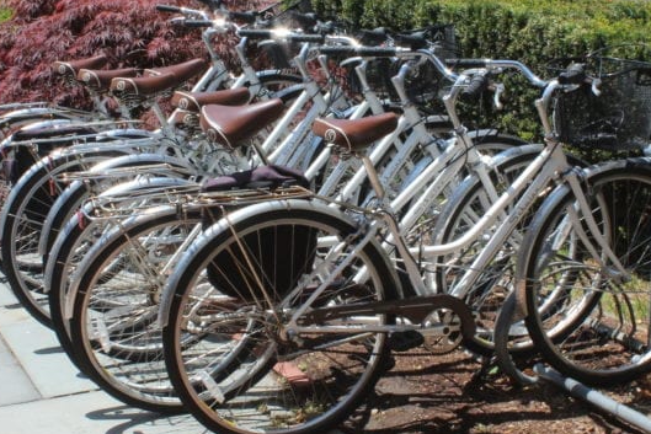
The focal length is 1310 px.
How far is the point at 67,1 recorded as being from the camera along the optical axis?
7.79 m

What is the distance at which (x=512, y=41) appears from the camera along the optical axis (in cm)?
709

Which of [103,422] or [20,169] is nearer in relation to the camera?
[103,422]

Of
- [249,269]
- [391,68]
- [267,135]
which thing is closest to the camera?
[249,269]

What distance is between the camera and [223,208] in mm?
4610

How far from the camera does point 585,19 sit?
6.87m

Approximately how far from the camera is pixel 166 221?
15.7 feet

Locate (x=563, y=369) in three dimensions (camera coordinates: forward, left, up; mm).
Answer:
(4952, -890, -571)

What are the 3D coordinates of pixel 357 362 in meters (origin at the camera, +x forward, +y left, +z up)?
(5.30, -0.13, -0.58)

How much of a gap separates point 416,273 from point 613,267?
0.77m

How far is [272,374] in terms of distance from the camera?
17.3 ft

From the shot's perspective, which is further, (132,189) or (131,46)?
(131,46)

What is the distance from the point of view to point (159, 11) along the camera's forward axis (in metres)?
7.48

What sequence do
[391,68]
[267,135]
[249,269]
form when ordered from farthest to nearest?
[267,135], [391,68], [249,269]

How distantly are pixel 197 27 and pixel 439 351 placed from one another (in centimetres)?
246

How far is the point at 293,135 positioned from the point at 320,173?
1.44 ft

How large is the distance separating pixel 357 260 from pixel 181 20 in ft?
7.09

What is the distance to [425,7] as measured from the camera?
25.7 ft

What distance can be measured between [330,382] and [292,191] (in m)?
0.89

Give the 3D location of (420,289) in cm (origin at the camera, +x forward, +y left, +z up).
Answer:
(489, -35, -27)

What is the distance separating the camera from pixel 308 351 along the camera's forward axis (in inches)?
187

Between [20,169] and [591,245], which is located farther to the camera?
[20,169]

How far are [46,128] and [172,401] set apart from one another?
1.64 meters
